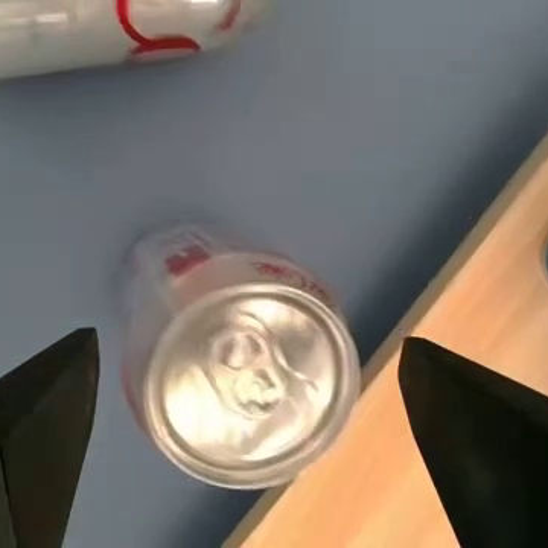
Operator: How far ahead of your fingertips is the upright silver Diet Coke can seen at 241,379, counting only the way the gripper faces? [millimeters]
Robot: 13 mm.
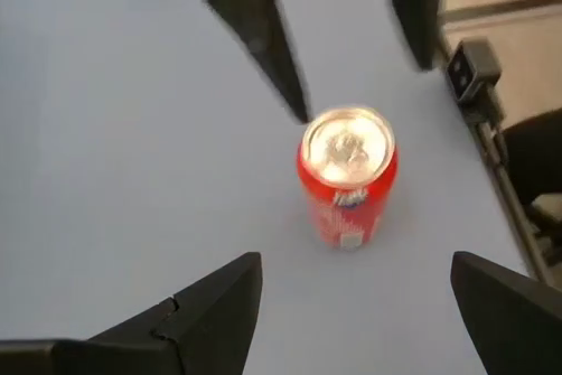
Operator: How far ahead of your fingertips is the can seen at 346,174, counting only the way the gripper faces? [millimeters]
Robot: 99 mm.
